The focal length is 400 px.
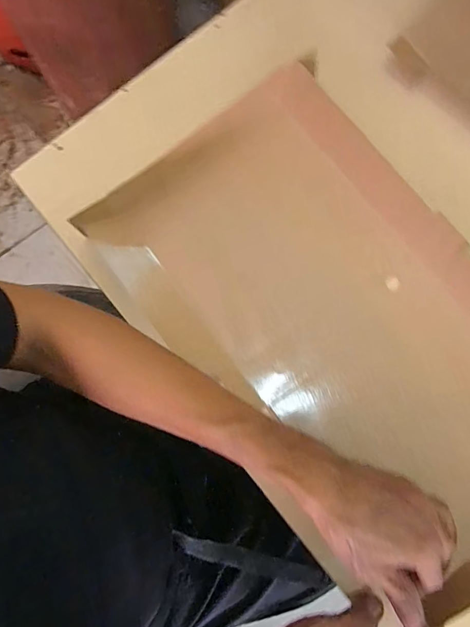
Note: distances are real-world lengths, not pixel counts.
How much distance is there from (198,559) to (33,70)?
1.575 metres

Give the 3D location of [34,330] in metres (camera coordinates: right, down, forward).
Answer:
(-0.140, 0.014, 0.293)

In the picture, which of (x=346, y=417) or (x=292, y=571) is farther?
(x=292, y=571)

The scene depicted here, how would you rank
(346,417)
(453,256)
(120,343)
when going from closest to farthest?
1. (120,343)
2. (453,256)
3. (346,417)

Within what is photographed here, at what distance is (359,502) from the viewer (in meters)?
0.272

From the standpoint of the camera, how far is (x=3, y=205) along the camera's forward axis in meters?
1.317

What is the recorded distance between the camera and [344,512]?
266mm

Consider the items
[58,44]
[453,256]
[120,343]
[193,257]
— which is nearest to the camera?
[120,343]

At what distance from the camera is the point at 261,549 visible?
0.471 m

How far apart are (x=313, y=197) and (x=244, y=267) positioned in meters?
0.108

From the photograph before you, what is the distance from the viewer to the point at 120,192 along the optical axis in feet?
1.505

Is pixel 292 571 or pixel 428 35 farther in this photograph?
pixel 428 35

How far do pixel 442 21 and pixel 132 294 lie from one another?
0.519m

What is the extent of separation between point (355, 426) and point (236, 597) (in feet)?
0.882

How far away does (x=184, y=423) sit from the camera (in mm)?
307

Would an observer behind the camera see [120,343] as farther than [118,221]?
No

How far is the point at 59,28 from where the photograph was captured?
1.580 meters

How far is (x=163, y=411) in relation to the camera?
309 millimetres

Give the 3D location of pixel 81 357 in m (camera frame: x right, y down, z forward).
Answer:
(-0.114, 0.036, 0.307)

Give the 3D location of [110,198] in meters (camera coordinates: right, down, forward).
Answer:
(-0.132, -0.120, 0.455)

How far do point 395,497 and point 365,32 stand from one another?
1.851 ft

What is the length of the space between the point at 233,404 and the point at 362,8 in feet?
1.758

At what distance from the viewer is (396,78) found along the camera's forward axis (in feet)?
1.539
